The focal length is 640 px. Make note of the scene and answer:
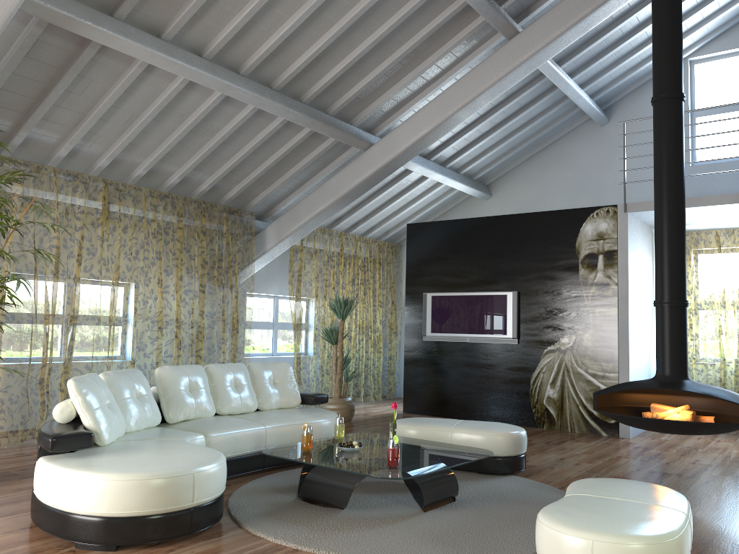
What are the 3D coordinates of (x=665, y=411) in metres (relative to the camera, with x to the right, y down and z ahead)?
(2.26, 1.03, 4.89)

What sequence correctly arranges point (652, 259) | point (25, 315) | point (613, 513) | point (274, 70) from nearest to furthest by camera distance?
point (613, 513) < point (274, 70) < point (652, 259) < point (25, 315)

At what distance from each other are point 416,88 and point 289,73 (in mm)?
1671

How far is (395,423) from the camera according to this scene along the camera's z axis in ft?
14.1

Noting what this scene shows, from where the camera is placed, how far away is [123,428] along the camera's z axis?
13.4 ft

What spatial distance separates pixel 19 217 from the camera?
34.3 feet

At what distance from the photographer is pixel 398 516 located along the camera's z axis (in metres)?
3.76

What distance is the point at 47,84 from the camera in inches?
208

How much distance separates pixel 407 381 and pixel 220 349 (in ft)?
17.0

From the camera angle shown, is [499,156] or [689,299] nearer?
[499,156]

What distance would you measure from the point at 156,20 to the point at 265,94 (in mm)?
1228

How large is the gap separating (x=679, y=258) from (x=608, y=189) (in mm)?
4367

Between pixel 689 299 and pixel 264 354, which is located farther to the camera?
pixel 689 299

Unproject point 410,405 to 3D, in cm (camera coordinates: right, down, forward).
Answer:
(55, 173, 866)

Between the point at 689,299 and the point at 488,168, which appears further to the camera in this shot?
the point at 689,299

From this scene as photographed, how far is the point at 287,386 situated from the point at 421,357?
3.21 metres

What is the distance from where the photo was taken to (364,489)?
4.39 meters

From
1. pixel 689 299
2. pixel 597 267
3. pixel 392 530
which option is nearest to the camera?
pixel 392 530

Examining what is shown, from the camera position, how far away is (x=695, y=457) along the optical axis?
235 inches

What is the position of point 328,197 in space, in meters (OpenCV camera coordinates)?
(-0.49, -0.96, 7.70)

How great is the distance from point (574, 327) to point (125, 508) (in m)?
5.64

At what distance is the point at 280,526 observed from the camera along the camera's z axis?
11.6 ft

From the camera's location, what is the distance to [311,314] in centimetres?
1484
